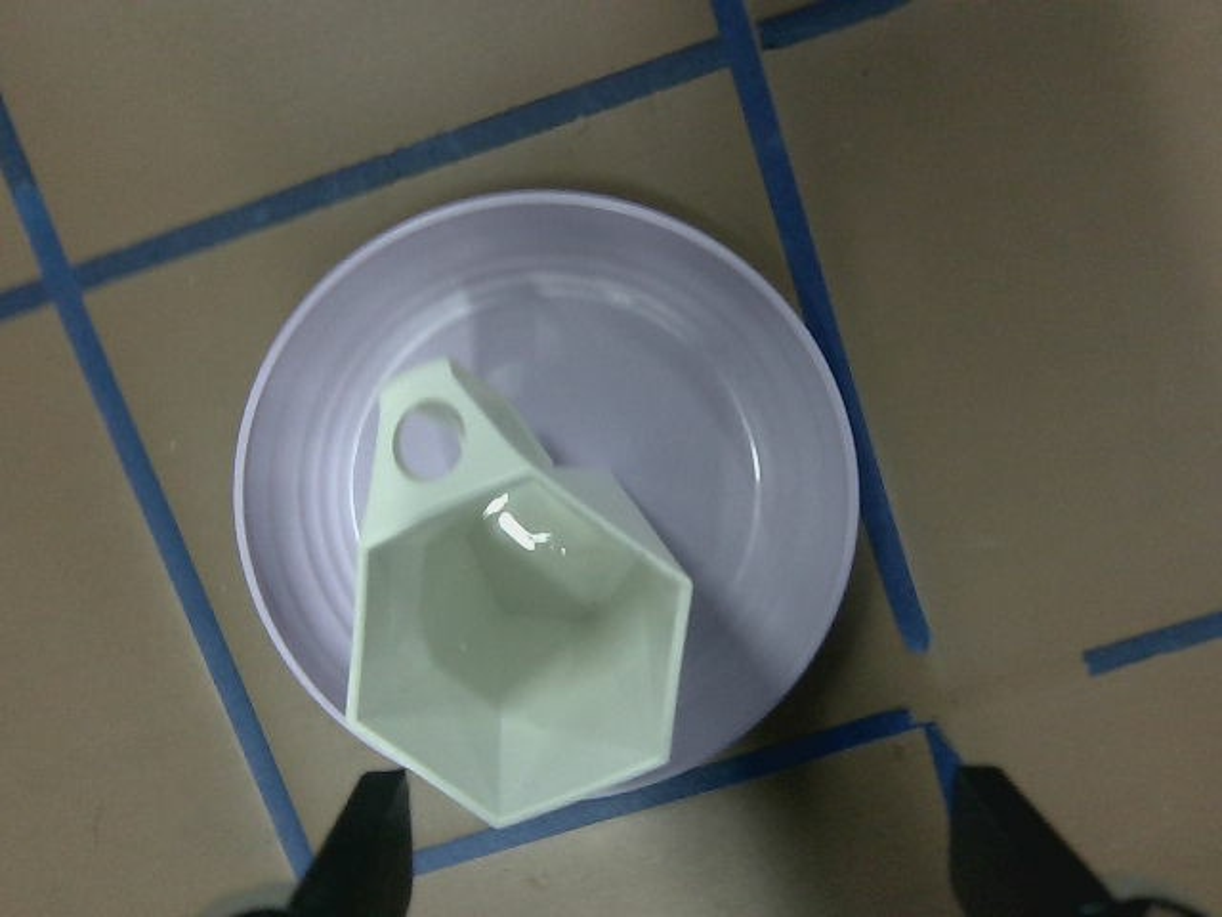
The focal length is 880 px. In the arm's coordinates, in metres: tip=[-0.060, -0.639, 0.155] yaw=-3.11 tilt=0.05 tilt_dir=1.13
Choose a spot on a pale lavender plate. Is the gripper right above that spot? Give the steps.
Pale lavender plate: pixel (766, 381)
Where the gripper would land: (672, 665)
Gap right in the picture ~ 0.034 m
Gap up in the picture ~ 0.064 m
Picture right, in the arm's axes = (cos(yaw), sin(yaw)) = (cos(-3.11), sin(-3.11)) = (-1.000, -0.032)
Picture up, in the arm's axes = (-sin(yaw), cos(yaw)) = (0.032, -1.000)
Move = gap right * picture right + gap up * picture up = 0.034 * (-1.000, -0.032) + 0.064 * (0.032, -1.000) = (-0.032, -0.065) m
Target = tip + move = (-0.060, -0.639) + (-0.032, -0.065) = (-0.092, -0.704) m
Length of the move = sqrt((-0.032)**2 + (-0.065)**2) = 0.072 m
Lined up (within 0.02 m)? 0.072 >= 0.02, so no
